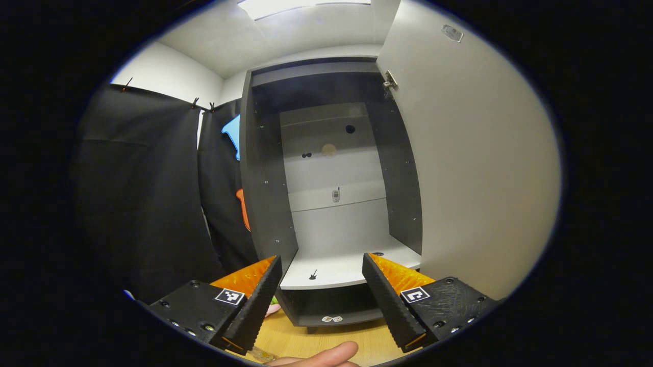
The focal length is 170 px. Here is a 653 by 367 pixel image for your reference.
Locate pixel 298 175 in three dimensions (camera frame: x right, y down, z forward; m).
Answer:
(-0.088, -0.040, 0.534)

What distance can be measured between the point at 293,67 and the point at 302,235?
22.53 inches

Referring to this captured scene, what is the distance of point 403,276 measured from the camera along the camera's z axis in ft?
0.302

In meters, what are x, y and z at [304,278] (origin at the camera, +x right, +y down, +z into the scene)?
(-0.045, 0.237, 0.310)

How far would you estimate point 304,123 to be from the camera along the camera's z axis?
0.546m

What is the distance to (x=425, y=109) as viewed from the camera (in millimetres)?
198

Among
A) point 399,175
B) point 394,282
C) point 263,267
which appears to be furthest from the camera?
point 399,175

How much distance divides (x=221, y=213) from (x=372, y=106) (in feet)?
2.962

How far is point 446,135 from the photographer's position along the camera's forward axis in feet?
0.557

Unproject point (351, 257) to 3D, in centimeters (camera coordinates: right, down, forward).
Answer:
(7.3, 22.3, 40.1)

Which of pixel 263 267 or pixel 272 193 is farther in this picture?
pixel 272 193

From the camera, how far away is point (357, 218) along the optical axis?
51.0 cm

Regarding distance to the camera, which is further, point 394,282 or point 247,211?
point 247,211

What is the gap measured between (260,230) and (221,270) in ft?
2.679

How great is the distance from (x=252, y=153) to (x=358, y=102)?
45.1 centimetres

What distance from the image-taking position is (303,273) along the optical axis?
0.335 metres

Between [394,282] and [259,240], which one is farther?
[259,240]

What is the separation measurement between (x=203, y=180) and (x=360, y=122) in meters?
0.894

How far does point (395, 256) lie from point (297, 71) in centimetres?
56.9

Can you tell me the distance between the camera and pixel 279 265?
135 mm

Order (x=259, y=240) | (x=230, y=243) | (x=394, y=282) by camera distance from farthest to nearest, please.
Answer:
(x=230, y=243) > (x=259, y=240) > (x=394, y=282)

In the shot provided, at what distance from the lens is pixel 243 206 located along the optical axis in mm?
748

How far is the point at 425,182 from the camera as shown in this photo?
25.4 centimetres
